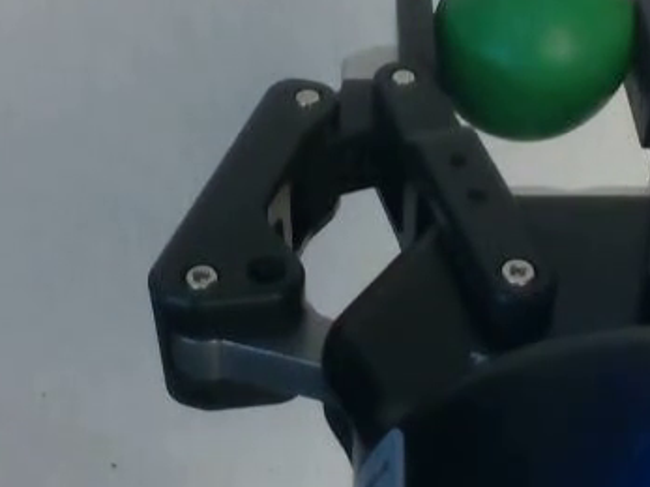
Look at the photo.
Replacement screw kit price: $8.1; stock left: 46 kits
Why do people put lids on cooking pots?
A lid traps heat and steam, so the food cooks faster.
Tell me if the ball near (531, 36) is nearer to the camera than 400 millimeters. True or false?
true
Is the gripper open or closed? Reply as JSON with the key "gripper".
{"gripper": "open"}
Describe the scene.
A black robotic gripper with jointed links and silver screws is seen close up over a pale surface. A shiny green ball sits between its fingers at the top right.
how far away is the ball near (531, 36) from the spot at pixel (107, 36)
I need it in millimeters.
304 millimeters
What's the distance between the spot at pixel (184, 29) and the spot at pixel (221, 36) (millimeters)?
15 millimeters
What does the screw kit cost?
$8.1
